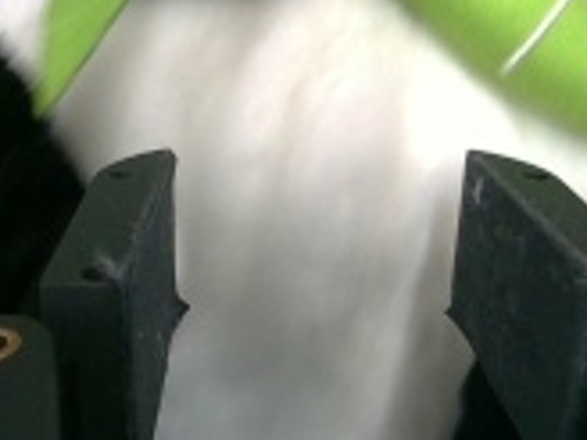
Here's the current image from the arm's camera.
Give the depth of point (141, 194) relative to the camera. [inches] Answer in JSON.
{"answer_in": 3.4}

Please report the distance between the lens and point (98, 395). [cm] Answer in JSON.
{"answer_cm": 7.1}

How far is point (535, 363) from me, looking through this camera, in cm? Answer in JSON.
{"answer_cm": 7.8}

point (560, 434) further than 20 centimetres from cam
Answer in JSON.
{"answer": false}

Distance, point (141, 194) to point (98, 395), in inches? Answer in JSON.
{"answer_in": 0.9}

